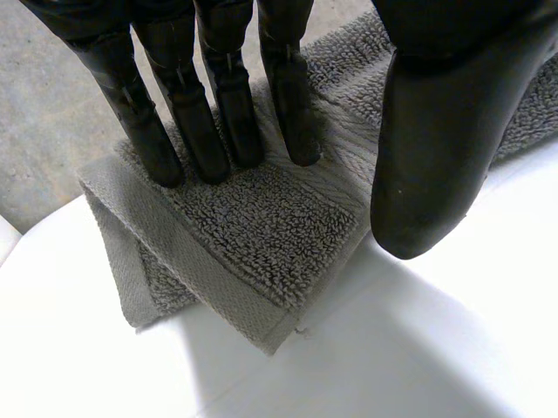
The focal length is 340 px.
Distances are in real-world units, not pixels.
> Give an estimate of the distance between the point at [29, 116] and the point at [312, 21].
19.8 in.
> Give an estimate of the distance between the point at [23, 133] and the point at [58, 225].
6.7 in.
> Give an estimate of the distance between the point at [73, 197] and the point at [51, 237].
6.1 in.
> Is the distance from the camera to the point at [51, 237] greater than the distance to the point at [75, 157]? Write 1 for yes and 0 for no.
0
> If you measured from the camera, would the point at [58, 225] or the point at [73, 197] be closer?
The point at [58, 225].
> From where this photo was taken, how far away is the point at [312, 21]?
25.0 in.
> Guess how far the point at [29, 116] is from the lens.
20.3 in.
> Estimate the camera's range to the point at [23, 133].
20.5 in.
